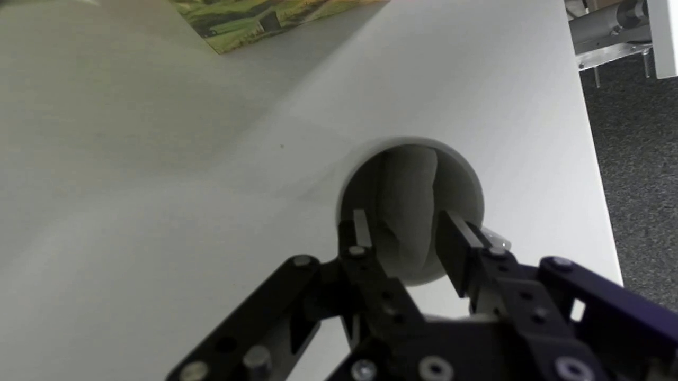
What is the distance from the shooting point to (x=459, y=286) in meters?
0.14

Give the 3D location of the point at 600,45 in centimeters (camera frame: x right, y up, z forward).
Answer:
(53.1, 29.8, 78.7)

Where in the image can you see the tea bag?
(411,196)

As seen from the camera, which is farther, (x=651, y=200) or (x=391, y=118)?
(x=651, y=200)

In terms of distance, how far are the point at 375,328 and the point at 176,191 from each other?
22.4cm

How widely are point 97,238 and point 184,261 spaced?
0.06 m

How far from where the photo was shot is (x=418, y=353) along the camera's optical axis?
3.08 inches

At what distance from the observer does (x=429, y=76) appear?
0.904 ft

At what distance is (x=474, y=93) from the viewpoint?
0.918 feet

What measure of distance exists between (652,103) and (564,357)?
1.66 metres

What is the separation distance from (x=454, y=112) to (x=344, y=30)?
0.318 feet

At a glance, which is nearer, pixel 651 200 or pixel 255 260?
pixel 255 260

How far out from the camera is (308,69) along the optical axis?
10.56 inches

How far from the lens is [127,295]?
0.936 feet

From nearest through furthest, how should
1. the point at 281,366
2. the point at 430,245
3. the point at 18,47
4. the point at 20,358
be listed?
1. the point at 281,366
2. the point at 430,245
3. the point at 18,47
4. the point at 20,358

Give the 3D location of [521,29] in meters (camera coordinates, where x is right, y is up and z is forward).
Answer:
(0.129, 0.116, 0.275)

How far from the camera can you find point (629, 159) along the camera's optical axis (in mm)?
1372

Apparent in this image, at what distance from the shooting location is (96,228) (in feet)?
0.90
